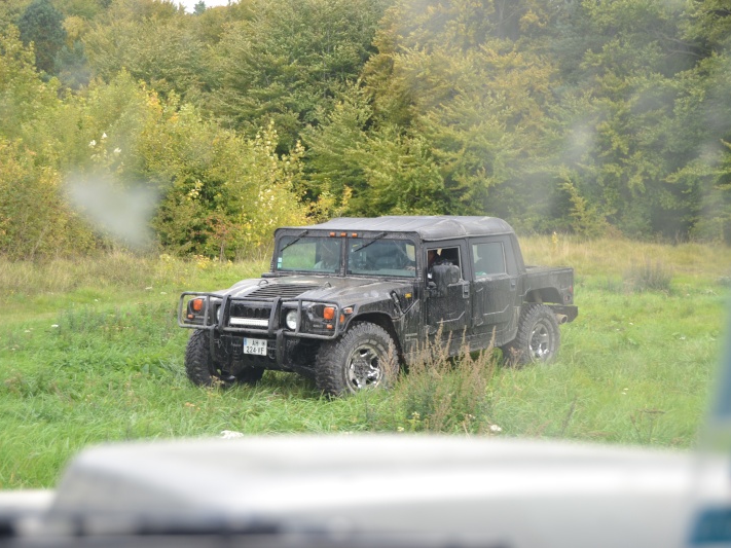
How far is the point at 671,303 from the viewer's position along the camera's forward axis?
3101 centimetres

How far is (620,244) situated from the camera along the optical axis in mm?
52369

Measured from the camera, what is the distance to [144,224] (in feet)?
148

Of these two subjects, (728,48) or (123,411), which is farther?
(728,48)

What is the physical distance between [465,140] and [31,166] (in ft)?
107

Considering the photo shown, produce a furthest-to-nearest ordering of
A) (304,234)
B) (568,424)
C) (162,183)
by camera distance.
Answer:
(162,183) > (304,234) > (568,424)

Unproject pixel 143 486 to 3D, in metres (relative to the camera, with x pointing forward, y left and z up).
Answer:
(2.87, 0.34, -0.32)

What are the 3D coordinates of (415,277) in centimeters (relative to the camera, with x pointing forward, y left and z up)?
(1845, -49, -3)

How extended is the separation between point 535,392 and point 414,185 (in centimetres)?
5539

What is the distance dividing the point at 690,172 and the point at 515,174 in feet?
72.5

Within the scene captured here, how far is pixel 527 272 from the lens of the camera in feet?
70.9

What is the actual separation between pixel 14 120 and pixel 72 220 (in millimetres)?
29582

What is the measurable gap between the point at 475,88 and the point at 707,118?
2800 cm

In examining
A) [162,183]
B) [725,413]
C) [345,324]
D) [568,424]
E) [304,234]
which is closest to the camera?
[725,413]

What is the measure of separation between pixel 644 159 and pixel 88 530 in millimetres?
56291

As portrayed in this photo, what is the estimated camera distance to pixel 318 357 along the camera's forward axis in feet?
55.0

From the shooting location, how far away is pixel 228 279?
118 feet

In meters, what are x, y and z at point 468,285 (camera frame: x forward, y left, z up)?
(19.22, -1.04, -0.11)

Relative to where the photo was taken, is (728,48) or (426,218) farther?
(728,48)

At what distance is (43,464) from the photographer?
12.1m

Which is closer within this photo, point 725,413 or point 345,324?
point 725,413

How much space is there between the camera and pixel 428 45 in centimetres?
7881

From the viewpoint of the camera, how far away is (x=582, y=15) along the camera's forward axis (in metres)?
68.5
